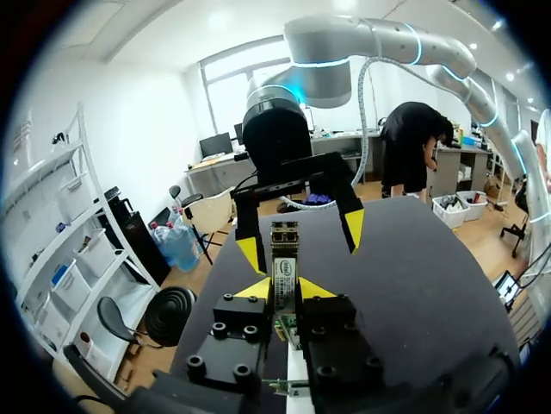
The distance between the lens and the surface at 204,190 is 9.5 ft.
Along the camera's viewing axis, the optical module at 283,259 is 0.4 ft out.
Comparing the surface at 357,323 and the surface at 238,78, the smaller distance from the camera belongs to the surface at 357,323.
Comparing how far the surface at 369,276 and the surface at 204,193 are from the camera, the nearer is the surface at 369,276.
The depth of the surface at 207,323 is 1.0 ft.
As the crow flies, the optical module at 283,259 to the surface at 207,323 is 1.0 ft.
